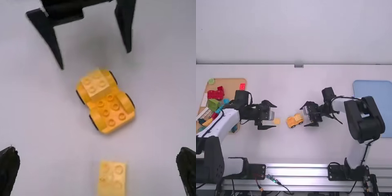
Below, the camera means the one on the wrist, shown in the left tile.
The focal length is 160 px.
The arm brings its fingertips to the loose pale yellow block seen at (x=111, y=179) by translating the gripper 1.9 cm right, 9.8 cm down and 5.9 cm forward.
